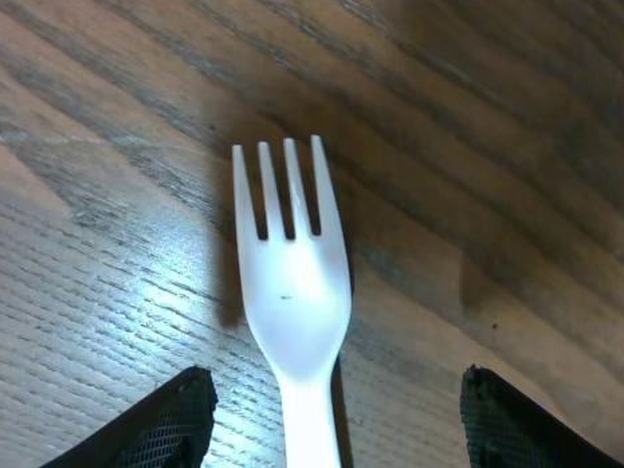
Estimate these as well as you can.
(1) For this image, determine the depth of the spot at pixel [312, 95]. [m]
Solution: 0.097 meters
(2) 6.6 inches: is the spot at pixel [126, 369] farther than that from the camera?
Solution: no
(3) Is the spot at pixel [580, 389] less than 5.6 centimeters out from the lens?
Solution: no
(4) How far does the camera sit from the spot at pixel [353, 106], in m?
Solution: 0.097 meters
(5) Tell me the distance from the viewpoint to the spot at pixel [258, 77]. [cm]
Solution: 9.5 centimeters
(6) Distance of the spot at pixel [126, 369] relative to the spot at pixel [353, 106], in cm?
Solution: 8.6 centimeters
